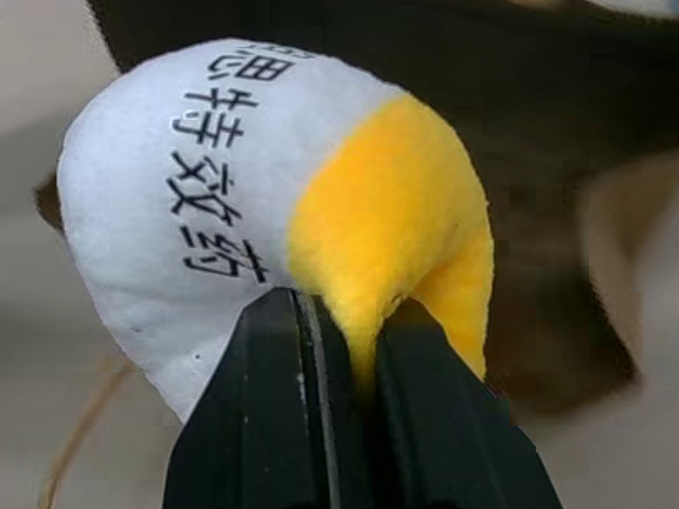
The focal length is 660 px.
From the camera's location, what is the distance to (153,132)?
0.100m

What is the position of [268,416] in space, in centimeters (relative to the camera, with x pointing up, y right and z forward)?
(-1.6, -0.7, 6.4)

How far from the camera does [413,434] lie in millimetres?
65

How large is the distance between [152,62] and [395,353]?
0.069 meters

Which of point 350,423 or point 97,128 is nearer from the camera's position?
point 350,423

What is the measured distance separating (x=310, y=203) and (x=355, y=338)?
1.9 centimetres

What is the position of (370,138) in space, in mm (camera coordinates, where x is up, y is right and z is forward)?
(15, 4, 89)

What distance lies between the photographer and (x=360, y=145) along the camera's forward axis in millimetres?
88

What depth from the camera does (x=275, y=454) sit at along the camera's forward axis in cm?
6.1

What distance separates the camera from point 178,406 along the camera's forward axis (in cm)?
12.6

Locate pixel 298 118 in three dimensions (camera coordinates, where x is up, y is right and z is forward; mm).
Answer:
(19, -6, 91)

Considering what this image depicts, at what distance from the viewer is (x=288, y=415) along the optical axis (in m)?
0.065

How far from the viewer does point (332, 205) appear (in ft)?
0.275

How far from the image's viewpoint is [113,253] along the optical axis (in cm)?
10.7

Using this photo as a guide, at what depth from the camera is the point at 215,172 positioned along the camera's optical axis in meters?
0.095

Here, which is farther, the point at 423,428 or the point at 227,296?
the point at 227,296

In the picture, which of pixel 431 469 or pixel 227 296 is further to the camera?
pixel 227 296

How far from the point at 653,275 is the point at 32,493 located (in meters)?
0.249

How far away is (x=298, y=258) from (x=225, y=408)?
1.00 inches

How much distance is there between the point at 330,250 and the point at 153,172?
0.035 meters

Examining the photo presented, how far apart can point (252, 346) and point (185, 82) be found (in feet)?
0.163
